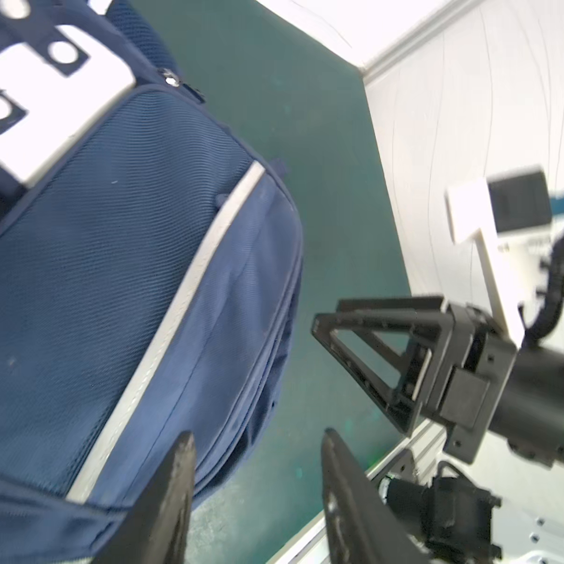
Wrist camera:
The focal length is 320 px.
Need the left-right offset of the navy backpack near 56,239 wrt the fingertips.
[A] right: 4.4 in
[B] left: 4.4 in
[B] left: 4.4 in
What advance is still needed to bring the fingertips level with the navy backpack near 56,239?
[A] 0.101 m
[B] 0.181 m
[A] 0.101 m
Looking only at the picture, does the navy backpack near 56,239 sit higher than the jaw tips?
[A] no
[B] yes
[B] yes
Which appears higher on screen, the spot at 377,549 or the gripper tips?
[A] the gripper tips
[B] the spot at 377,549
[A] the gripper tips
